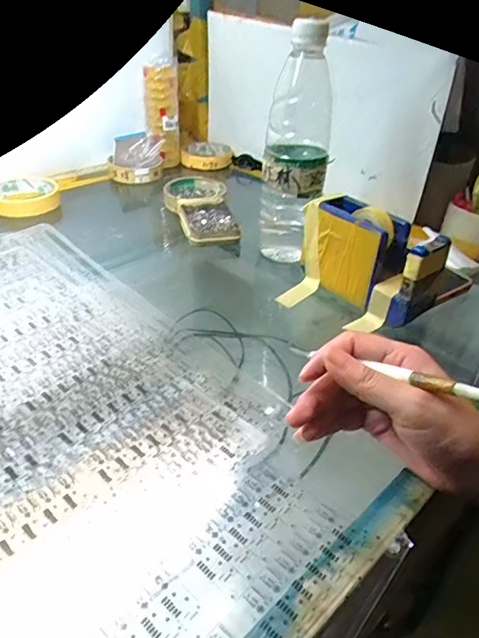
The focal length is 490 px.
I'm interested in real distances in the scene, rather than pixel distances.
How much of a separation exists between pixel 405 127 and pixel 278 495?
0.486 metres

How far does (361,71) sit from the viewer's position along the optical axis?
60.7 cm

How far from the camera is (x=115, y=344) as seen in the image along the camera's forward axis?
40.8 cm

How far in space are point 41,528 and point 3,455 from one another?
0.064 m

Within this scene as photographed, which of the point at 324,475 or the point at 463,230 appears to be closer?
the point at 324,475

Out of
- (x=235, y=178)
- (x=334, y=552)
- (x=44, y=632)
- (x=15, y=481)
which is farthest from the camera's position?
(x=235, y=178)

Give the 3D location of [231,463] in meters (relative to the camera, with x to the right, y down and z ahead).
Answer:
(-0.005, 0.092, 0.310)

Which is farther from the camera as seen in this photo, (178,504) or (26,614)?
(178,504)

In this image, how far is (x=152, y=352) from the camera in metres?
0.400

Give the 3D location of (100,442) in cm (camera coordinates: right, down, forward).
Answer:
(-9.2, 8.2, 32.2)

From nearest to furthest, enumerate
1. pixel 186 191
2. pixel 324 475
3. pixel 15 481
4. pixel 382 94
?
1. pixel 15 481
2. pixel 324 475
3. pixel 382 94
4. pixel 186 191

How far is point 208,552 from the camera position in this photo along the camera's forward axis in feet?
0.860

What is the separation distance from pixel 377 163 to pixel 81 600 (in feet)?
1.939

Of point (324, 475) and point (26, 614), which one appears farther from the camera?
point (324, 475)

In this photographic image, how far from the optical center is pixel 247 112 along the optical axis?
2.557ft

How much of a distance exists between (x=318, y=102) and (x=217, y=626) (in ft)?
1.489

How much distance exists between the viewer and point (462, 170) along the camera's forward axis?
0.592 metres

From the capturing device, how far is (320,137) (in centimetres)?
50.7

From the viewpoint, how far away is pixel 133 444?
0.321 metres

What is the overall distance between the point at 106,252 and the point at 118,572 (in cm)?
67.3

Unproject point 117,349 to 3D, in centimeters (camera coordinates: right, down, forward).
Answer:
(-10.2, 2.5, 40.3)

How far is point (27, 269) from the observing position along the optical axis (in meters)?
0.506

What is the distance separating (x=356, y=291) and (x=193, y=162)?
1.491ft
